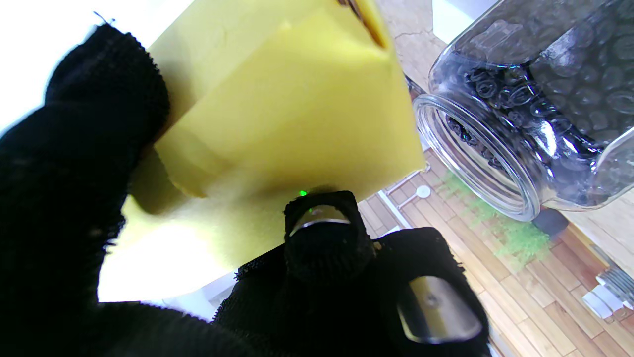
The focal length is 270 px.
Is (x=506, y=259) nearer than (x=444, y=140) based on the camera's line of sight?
No

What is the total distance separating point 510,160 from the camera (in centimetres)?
12.3

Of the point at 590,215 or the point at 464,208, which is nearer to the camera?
the point at 590,215

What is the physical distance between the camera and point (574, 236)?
0.51 meters

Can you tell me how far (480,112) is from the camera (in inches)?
5.13

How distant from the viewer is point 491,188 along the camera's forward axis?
190 mm

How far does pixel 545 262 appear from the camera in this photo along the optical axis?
509 mm

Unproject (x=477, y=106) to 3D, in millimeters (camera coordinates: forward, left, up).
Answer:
(133, -83, 40)

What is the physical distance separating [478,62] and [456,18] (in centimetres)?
18.9

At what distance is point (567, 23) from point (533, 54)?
0.02 meters

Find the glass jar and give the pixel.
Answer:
(535, 99)

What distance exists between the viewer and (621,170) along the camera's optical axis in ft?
0.38

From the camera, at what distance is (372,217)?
0.67 m

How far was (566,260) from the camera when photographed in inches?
19.65

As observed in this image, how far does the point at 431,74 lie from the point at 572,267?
22.38 inches

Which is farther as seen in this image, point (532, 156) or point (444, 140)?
point (444, 140)

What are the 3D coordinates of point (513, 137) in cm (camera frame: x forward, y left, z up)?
(12.4, -9.4, 2.3)
